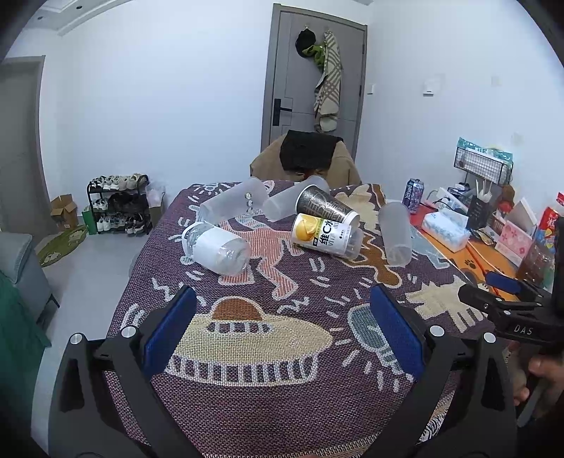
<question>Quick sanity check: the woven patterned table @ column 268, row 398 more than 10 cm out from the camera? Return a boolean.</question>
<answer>true</answer>
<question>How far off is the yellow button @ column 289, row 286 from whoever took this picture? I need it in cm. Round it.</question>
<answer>not found</answer>
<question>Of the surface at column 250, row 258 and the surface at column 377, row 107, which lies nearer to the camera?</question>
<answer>surface at column 250, row 258</answer>
